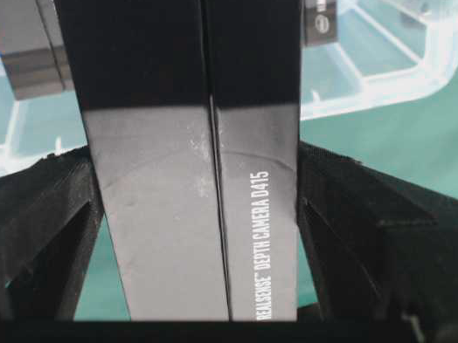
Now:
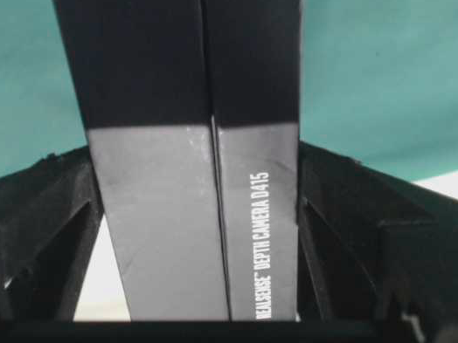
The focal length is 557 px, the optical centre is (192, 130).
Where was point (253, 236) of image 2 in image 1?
moved
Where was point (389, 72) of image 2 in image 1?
hidden
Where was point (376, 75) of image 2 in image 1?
hidden
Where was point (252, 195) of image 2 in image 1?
moved
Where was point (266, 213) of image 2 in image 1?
moved
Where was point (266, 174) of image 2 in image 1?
moved
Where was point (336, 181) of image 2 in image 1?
on the gripper
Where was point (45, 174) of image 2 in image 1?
on the gripper
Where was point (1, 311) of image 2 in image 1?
on the gripper
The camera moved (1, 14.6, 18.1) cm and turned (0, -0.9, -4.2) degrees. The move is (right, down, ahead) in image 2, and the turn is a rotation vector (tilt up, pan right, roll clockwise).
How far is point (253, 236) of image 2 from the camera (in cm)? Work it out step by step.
Same point in image 1: it moved, so can't triangulate
Estimated depth ≈ 15.7 cm
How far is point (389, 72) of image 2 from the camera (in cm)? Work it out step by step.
Same point in image 1: hidden, so can't triangulate
Estimated depth ≈ 39.2 cm
